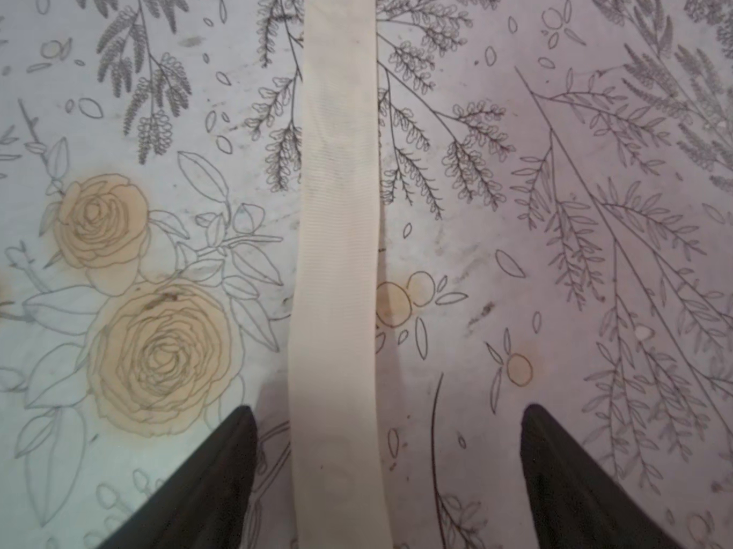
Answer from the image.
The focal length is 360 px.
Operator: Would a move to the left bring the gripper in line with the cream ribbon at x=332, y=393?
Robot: Yep.
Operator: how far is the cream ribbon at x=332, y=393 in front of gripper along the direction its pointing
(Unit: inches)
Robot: 0.4
